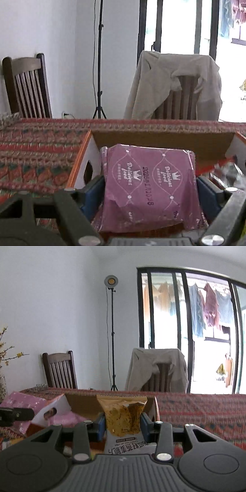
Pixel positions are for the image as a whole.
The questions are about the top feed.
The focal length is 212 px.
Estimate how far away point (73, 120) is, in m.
0.674
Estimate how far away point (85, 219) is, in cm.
7.2
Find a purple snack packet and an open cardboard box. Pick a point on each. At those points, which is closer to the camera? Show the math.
Purple snack packet: at (151, 186), depth: about 12.6 cm
Open cardboard box: at (161, 142), depth: about 44.3 cm
Comparison: 12.6 < 44.3
Closer to the camera: purple snack packet
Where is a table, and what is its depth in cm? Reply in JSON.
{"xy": [12, 143], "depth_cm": 48.0}
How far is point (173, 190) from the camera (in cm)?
12.6
